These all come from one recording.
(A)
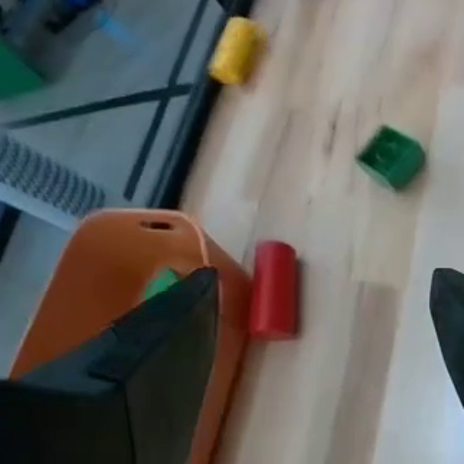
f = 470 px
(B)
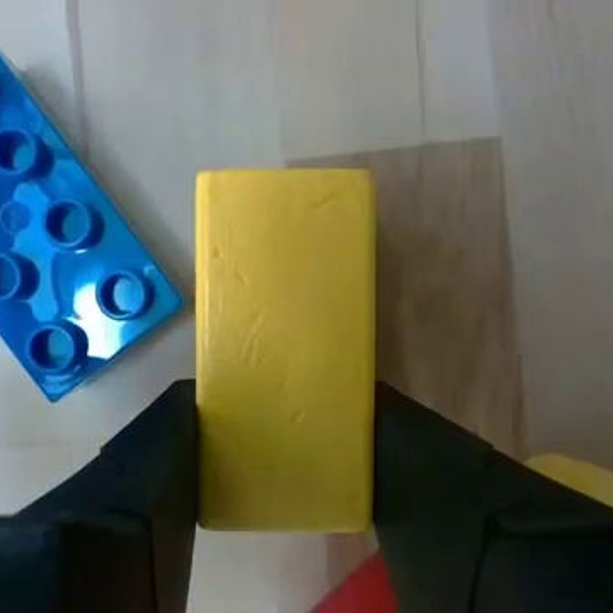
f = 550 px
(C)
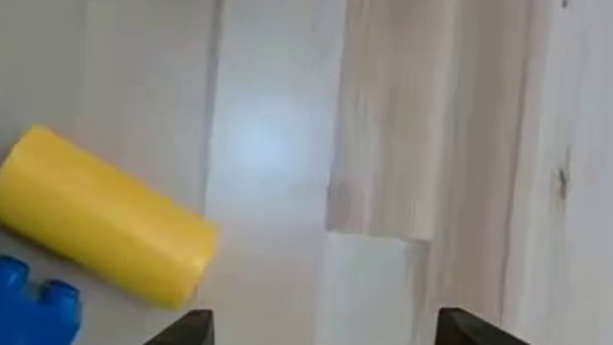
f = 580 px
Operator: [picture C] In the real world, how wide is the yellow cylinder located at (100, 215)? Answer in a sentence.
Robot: My estimate is 3 centimetres.
